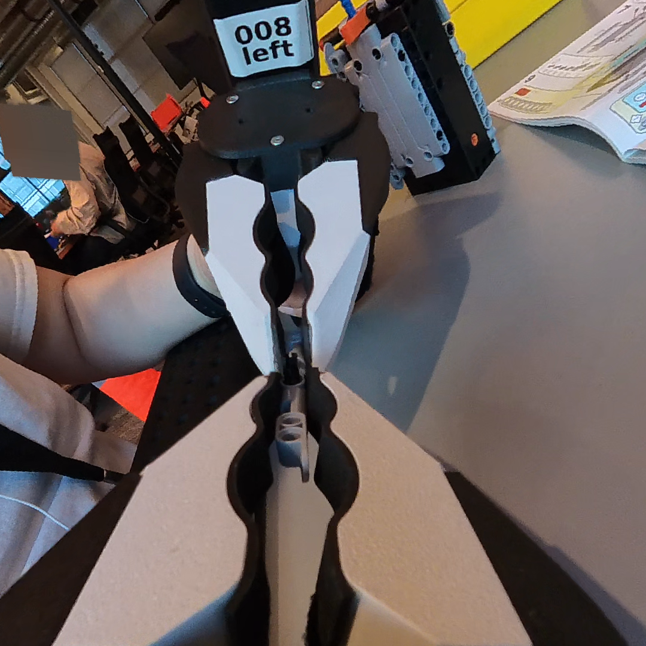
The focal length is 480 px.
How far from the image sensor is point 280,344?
0.554 feet

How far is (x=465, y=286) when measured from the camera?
25.7 cm

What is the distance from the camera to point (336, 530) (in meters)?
0.08

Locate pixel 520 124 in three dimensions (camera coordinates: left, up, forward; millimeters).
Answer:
(-128, 123, 360)

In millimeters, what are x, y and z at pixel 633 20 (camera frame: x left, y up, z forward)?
(-196, 184, 368)

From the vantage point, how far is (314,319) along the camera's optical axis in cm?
16.9

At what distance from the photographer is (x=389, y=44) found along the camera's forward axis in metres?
0.30

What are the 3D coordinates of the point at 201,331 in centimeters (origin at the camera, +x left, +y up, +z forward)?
(9.7, -1.1, 37.9)

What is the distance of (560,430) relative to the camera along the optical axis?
0.16m

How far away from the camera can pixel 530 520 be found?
0.14 m

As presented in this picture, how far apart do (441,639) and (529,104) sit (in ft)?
1.24

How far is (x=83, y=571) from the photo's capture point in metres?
0.07

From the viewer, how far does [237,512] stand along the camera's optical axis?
0.264 feet
